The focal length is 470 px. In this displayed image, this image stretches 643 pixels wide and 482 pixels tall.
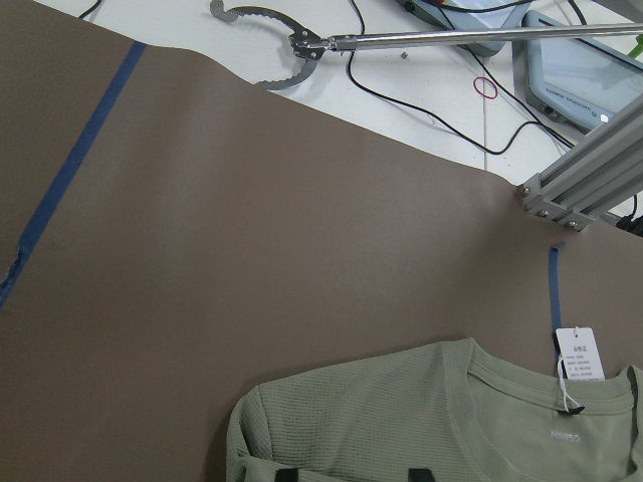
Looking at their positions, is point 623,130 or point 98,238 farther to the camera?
point 623,130

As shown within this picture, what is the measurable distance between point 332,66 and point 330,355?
0.42 meters

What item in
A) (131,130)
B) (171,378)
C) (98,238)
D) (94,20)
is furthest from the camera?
(94,20)

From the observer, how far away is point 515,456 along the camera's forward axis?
328mm

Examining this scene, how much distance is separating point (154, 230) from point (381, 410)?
0.634 ft

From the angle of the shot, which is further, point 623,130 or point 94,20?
point 94,20

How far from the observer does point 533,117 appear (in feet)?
2.31

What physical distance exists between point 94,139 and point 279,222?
0.14 metres

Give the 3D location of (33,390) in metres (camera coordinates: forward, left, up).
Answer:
(0.251, 0.156, -0.079)

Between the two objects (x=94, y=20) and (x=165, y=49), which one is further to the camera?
(x=94, y=20)

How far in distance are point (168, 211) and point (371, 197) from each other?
0.533 feet

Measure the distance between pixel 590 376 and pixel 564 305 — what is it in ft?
0.20

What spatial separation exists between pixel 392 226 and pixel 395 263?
34 mm

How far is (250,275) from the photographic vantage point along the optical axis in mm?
323

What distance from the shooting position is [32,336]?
0.26m

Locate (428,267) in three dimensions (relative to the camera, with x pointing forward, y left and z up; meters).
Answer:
(0.378, -0.086, -0.019)

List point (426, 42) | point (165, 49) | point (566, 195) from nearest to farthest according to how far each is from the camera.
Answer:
point (165, 49) → point (566, 195) → point (426, 42)

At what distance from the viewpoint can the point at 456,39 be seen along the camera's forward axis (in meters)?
0.65

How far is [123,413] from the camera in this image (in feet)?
0.86

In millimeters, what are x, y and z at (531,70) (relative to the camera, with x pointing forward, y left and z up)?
(716, -322, 266)

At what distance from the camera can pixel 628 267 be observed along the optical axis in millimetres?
459

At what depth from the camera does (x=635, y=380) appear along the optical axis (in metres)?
0.39

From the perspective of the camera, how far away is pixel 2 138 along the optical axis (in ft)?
1.01
